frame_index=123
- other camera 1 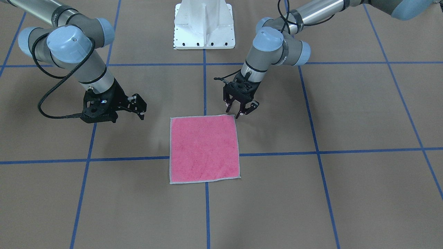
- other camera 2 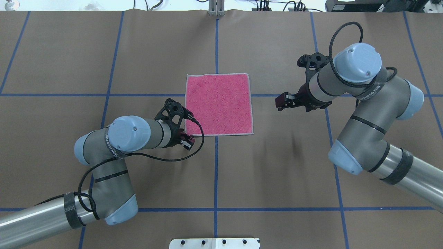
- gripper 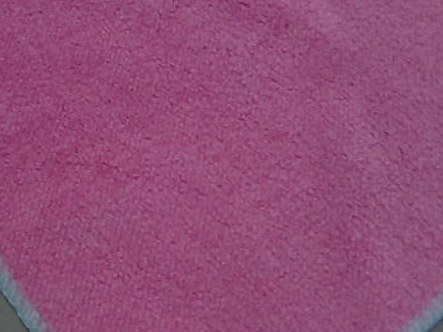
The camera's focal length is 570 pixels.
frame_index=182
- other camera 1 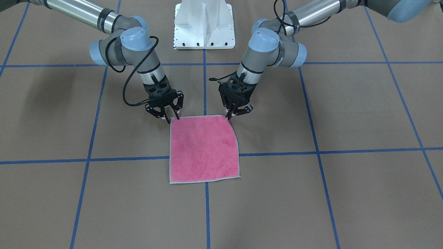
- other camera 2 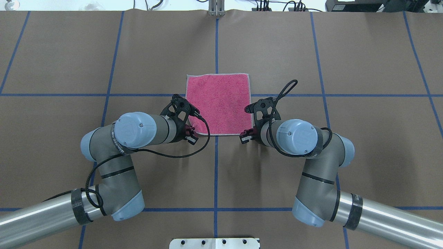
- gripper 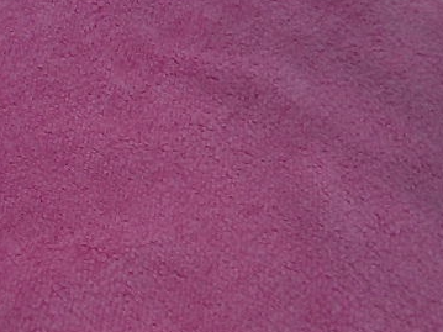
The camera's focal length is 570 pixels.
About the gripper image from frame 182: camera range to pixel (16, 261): 184 millimeters
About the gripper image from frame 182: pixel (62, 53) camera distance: 227 millimeters
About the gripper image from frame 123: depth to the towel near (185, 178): 191 millimeters
